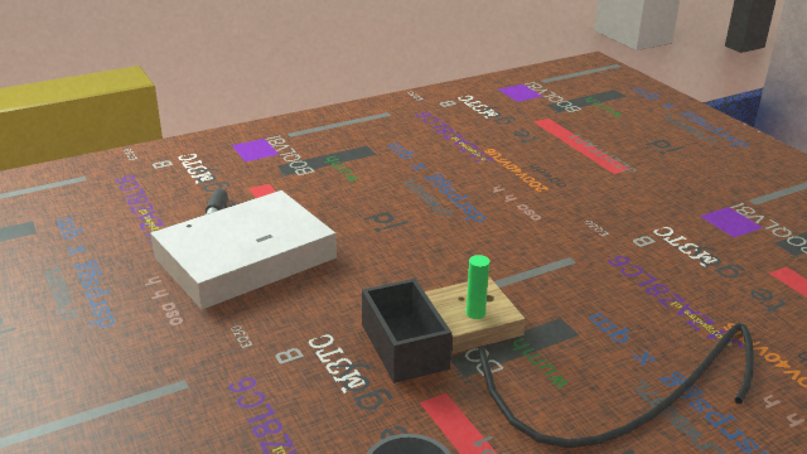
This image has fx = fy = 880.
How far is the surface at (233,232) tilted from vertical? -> 90 deg
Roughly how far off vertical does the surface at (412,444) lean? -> 2 deg
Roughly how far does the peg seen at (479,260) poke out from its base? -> 52mm
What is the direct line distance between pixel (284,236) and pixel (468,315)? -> 191mm
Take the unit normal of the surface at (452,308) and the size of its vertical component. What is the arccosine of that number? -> 1 deg
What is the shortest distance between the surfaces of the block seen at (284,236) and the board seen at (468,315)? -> 108mm
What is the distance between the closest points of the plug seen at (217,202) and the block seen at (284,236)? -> 17mm
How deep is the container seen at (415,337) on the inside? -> 33mm
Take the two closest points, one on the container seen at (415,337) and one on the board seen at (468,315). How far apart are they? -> 8mm
